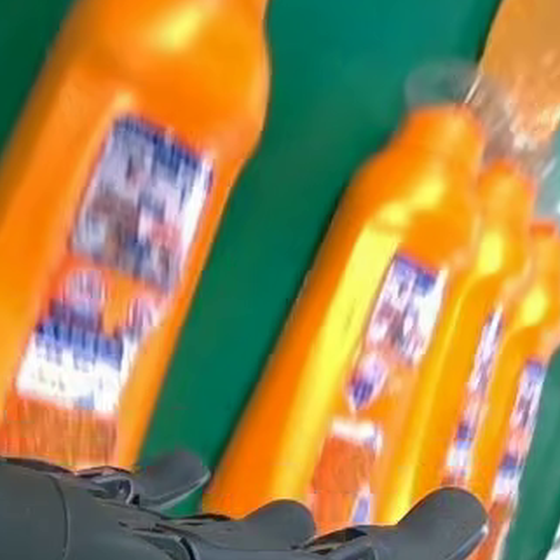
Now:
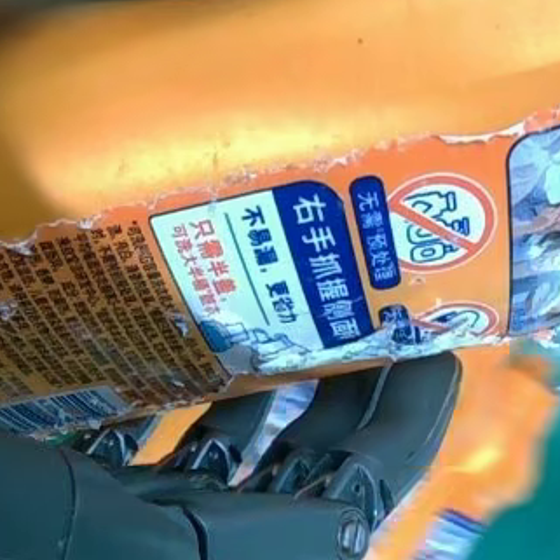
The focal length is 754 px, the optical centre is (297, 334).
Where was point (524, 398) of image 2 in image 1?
[549, 251]
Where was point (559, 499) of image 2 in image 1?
out of view
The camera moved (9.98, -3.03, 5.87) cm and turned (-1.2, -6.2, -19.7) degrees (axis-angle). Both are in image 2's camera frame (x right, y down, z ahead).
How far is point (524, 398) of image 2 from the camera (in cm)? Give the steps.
In image 1: (549, 251)
Lens distortion: small
Corrected for the turn = (549, 251) rotated by (1.2, 6.2, 19.7) degrees = (659, 340)
Parallax in x = 659 − 524 = 135 px
Pixels from centre = 659 − 297 = 362 px
Depth = (focal length × move right − pixels from centre × move ahead) / parallax = (754 × 9.98 − 362 × 5.87) / 135 = (7524.92 − 2124.94) / 135 = 5399.98 / 135 = 40.0 cm
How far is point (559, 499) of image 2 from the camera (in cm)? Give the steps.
In image 1: out of view, so can't triangulate
Estimated depth ≈ 59.6 cm
